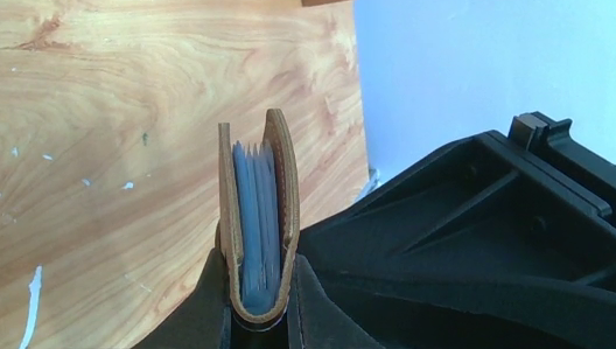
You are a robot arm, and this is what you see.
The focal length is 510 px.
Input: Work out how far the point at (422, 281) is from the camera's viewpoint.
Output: ~14.1 cm.
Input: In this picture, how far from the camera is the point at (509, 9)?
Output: ~65.1 cm.
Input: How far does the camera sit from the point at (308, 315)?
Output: ~9.5 cm.
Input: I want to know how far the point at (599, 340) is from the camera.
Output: ~12.6 cm.
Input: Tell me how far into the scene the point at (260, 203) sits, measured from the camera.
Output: ~12.5 cm.
